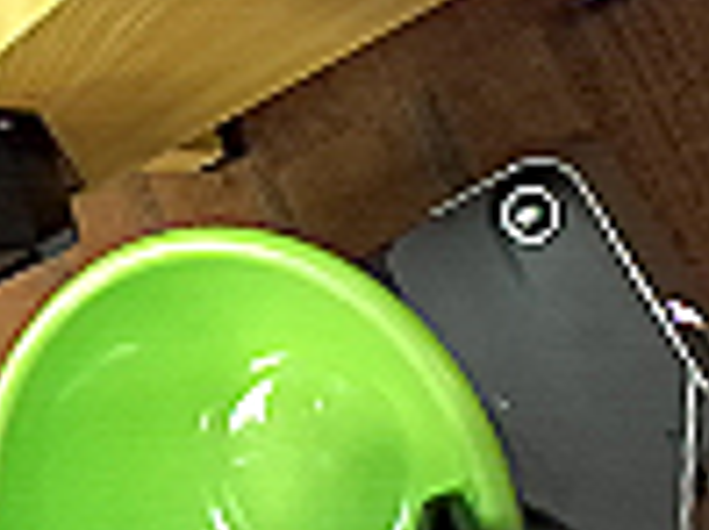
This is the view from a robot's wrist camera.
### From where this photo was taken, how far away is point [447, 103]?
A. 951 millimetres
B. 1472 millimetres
A

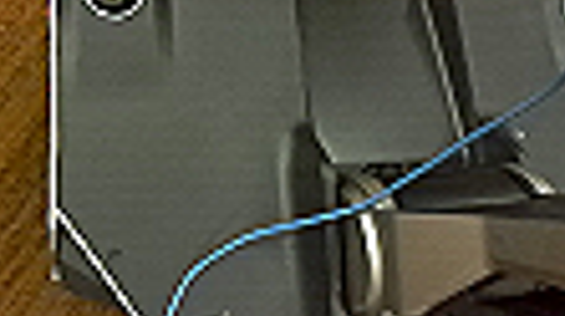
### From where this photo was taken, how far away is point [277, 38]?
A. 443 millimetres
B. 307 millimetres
A

